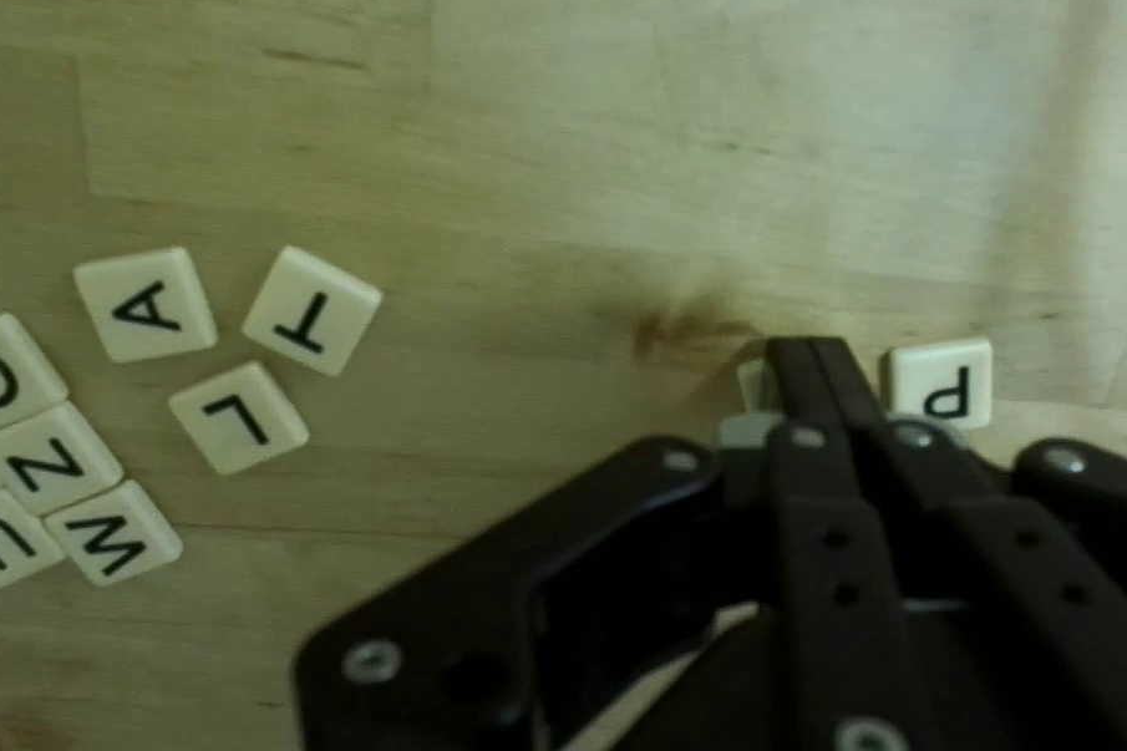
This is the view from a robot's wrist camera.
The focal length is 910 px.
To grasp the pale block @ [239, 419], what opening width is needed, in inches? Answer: about 0.8 inches
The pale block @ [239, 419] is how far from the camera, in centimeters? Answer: about 17.0 centimeters
